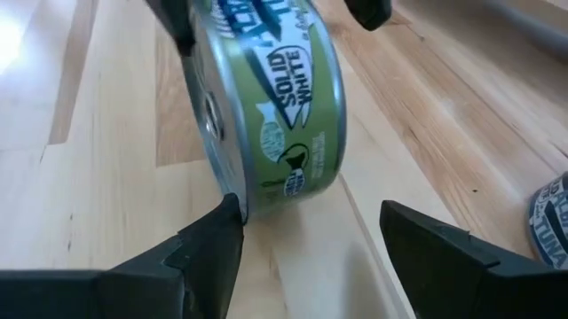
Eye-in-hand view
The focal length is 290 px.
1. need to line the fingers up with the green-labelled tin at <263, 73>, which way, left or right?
Pretty sure it's left.
